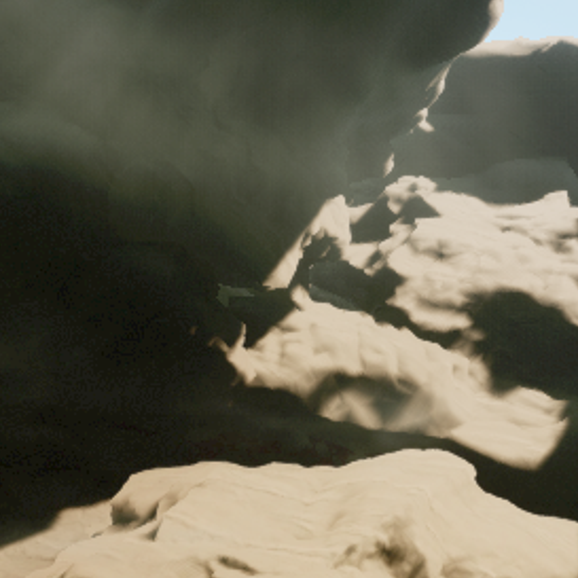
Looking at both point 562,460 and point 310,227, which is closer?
point 562,460

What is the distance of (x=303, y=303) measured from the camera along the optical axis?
4142cm

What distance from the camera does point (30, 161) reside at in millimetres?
33451

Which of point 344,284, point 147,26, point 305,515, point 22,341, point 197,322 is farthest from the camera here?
point 344,284

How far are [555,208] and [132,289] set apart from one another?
35828 mm

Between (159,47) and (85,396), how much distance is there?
19.7 m

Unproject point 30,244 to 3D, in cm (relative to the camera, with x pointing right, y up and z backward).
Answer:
(-1200, 203, -3193)

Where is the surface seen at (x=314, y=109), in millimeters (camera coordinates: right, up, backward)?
(1473, 10130, -38760)

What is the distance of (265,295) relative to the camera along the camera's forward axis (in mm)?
42212

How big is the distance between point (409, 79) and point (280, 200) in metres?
14.8

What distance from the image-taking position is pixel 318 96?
38531mm

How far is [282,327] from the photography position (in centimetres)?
4014

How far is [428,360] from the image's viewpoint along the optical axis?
39.5 meters

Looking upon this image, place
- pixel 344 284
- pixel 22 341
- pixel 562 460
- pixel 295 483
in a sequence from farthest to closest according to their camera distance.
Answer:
pixel 344 284 > pixel 562 460 > pixel 22 341 > pixel 295 483

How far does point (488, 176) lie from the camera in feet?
201

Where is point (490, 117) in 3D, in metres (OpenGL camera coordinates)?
(20.32, 17.19, -68.58)

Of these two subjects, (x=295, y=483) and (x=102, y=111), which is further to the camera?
(x=102, y=111)

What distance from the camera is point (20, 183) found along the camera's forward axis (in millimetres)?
31945

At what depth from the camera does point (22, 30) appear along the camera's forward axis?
130 ft

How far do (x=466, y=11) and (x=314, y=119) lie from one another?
12606 mm

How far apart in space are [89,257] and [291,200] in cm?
1145

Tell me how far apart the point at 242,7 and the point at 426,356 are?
22015 millimetres

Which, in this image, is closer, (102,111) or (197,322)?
(197,322)
